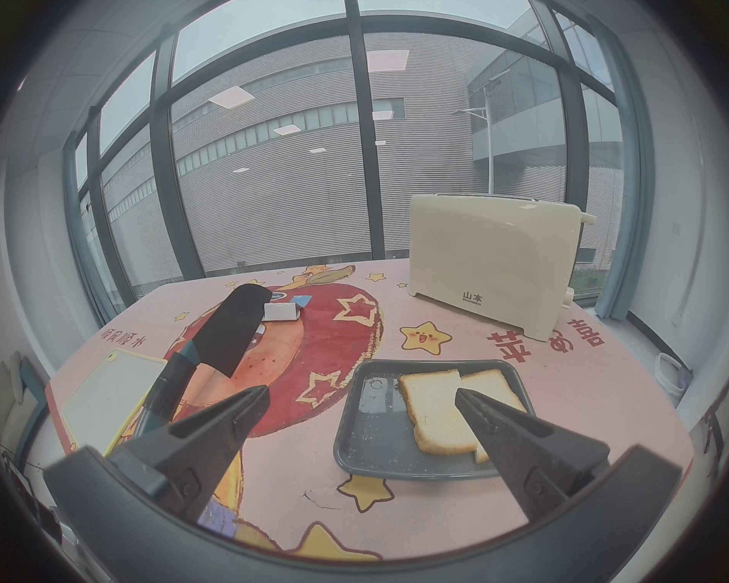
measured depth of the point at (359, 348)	24 centimeters.
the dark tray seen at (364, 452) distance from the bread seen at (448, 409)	7 centimeters.
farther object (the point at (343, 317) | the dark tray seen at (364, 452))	The point at (343, 317).
